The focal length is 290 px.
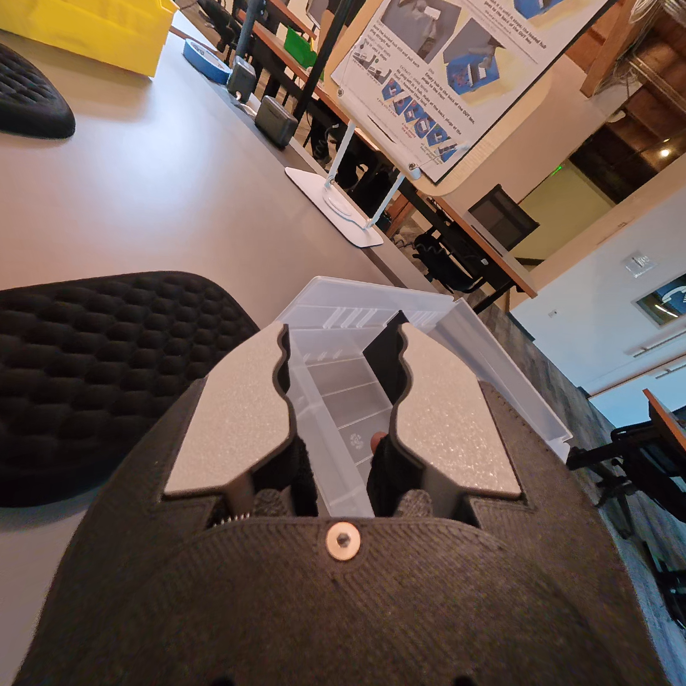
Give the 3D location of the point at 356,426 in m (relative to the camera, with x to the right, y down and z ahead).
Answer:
(0.013, 0.081, 0.282)

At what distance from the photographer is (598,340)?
3897 millimetres

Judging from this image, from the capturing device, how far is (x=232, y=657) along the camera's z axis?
0.038 meters

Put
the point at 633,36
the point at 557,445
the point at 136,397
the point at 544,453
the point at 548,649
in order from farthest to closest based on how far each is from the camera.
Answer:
1. the point at 633,36
2. the point at 557,445
3. the point at 136,397
4. the point at 544,453
5. the point at 548,649

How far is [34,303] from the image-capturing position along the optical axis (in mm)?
165

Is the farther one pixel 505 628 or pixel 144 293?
pixel 144 293

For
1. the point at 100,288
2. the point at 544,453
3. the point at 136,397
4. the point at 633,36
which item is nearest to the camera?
the point at 544,453

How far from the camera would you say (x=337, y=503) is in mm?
194

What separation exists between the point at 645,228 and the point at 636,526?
323.4 cm

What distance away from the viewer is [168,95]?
0.465 metres

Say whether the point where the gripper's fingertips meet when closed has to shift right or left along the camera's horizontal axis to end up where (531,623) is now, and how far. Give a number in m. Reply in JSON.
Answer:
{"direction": "right", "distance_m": 0.027}

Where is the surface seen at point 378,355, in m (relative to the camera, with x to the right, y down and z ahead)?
(0.041, 0.015, 0.335)

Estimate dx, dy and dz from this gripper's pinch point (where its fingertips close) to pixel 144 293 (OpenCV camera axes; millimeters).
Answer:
(-144, -28, 66)

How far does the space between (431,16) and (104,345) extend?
0.654 meters

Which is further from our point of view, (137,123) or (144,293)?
(137,123)

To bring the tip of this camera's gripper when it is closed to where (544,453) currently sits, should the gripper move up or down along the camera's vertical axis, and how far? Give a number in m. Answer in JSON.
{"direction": "down", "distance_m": 0.035}

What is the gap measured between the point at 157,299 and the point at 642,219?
198.07 inches

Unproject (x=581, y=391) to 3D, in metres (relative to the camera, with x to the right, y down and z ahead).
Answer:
(3.523, 0.719, 4.245)

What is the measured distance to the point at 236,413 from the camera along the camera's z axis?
3.12 inches

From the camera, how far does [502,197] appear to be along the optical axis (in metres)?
2.151

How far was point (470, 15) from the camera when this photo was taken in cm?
43.7

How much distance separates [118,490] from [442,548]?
66 mm

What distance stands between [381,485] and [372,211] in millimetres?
2191

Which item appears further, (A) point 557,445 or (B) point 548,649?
(A) point 557,445

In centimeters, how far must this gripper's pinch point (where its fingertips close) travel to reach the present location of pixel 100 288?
17.1

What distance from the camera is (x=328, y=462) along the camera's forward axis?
196 millimetres

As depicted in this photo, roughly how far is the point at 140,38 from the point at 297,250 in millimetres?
370
